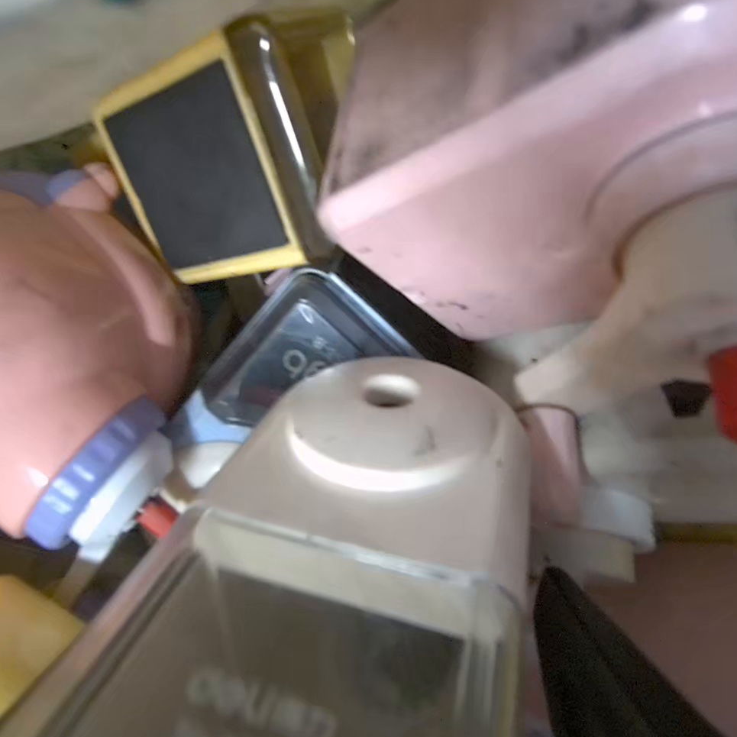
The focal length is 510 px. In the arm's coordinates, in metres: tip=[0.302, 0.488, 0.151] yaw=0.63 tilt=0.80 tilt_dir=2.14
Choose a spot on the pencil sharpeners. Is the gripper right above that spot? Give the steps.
Pencil sharpeners: at (388, 446)
Going straight down, the gripper lands at: (358, 614)
Offset right in the image ≈ 0.003 m
Offset up in the image ≈ 0.026 m
Image right, in the arm's axes = (cos(yaw), sin(yaw)) = (cos(0.63), sin(0.63)) = (0.808, 0.589)
Image up, in the arm's axes = (-sin(yaw), cos(yaw)) = (-0.589, 0.808)
Move = offset right * image right + offset up * image up = 0.003 * (0.808, 0.589) + 0.026 * (-0.589, 0.808) = (-0.013, 0.023) m
Goal = tip + move = (0.302, 0.488) + (-0.013, 0.023) = (0.289, 0.511) m
Length of the move = sqrt((-0.013)^2 + 0.023^2) = 0.026 m
Lined up (within 0.02 m)? 0.026 >= 0.02, so no
